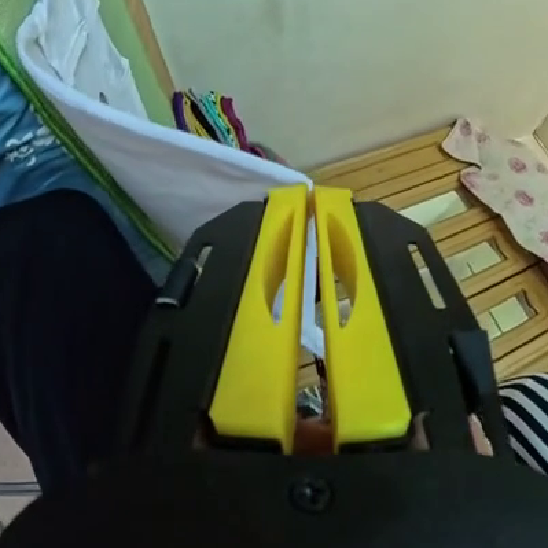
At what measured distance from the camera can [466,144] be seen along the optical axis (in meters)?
2.67

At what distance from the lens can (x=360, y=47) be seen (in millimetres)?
1964

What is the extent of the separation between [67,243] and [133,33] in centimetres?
110.6

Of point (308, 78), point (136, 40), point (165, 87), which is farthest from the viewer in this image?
point (308, 78)

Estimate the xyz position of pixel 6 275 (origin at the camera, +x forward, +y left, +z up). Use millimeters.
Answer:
(464, 367, -16)

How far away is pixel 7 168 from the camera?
21.37 inches

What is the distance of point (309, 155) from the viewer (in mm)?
2834

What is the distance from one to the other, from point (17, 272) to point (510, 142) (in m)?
3.35

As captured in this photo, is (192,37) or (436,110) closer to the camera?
(192,37)

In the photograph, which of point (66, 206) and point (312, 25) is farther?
point (312, 25)

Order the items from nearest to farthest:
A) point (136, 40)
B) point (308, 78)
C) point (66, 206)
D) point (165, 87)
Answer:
1. point (66, 206)
2. point (136, 40)
3. point (165, 87)
4. point (308, 78)

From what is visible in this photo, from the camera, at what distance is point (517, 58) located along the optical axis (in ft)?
7.21

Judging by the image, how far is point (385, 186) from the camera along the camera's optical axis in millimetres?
2783

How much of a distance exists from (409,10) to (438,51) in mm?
439

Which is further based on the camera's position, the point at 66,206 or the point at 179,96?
the point at 179,96

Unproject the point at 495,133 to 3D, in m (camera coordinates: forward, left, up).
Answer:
(3.040, -2.060, 1.248)

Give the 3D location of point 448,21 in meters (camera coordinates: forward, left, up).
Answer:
(1.854, -1.061, 1.515)

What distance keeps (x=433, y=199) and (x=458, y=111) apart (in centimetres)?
79.9

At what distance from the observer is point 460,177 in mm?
2634

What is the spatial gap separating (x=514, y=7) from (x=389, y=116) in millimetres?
1194

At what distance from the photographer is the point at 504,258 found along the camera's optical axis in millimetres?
2413

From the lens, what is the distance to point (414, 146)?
282.0 centimetres

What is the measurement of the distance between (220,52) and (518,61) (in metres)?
2.23
